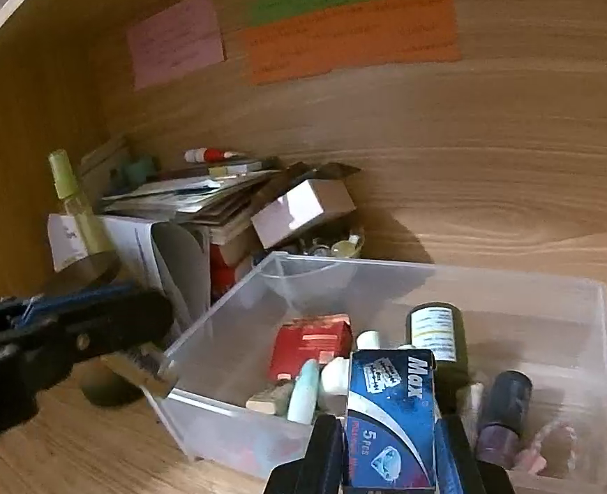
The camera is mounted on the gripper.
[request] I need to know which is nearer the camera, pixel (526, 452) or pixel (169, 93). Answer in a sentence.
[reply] Between pixel (526, 452) and pixel (169, 93), the lens is nearest to pixel (526, 452).
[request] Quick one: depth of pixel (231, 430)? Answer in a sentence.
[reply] Pixel (231, 430) appears at a camera distance of 217mm.
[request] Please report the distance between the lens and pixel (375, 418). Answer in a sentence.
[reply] By my estimate, pixel (375, 418) is 118mm from the camera.
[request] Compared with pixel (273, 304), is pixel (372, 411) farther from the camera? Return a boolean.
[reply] False
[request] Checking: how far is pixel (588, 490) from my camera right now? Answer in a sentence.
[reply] The depth of pixel (588, 490) is 116mm.
